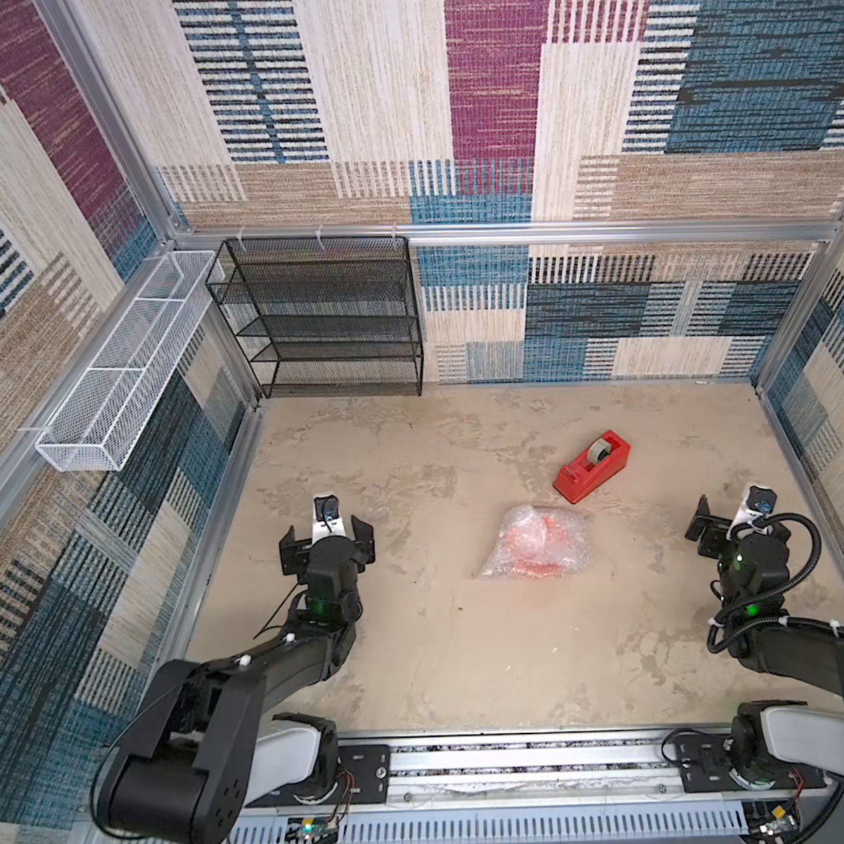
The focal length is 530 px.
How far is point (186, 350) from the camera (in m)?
0.830
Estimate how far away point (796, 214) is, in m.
0.957
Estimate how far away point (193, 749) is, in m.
0.445
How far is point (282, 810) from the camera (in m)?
0.733
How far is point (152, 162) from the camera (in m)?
0.866
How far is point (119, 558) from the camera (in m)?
0.820
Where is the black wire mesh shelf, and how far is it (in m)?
(319, 317), 1.118 m
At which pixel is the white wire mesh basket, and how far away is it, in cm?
(103, 419), 72.1 cm
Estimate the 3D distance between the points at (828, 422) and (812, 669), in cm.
63.6
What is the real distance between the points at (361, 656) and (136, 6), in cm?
97.1
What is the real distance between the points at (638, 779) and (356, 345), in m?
0.948
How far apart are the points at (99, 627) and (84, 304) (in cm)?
46.7
